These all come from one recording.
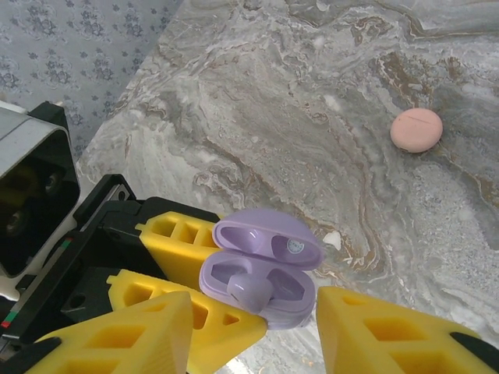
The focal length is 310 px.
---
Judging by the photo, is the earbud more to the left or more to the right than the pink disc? left
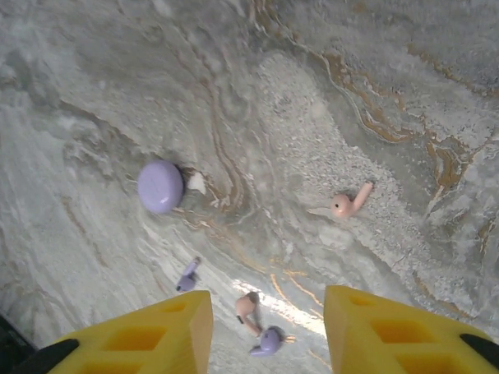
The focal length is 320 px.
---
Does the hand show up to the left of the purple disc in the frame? no
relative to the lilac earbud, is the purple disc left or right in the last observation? left
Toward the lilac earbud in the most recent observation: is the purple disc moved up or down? down
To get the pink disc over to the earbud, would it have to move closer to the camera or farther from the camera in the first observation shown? closer
